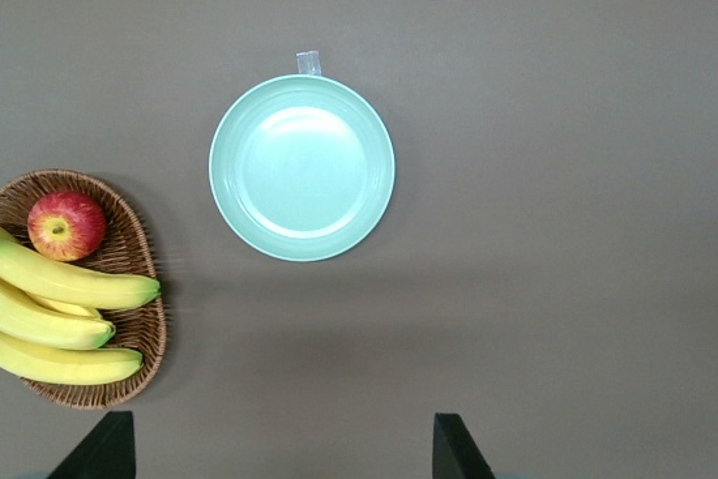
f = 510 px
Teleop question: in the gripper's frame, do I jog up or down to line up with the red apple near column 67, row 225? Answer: up
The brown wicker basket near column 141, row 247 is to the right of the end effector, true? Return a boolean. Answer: False
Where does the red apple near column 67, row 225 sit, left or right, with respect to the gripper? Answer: left
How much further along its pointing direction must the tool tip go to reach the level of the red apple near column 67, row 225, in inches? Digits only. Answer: 14.5
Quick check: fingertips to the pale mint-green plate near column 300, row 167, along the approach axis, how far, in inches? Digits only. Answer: 15.8
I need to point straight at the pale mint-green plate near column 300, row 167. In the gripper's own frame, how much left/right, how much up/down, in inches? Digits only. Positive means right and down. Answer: (-0.3, -3.9)
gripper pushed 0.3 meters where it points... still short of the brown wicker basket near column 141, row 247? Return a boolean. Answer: True
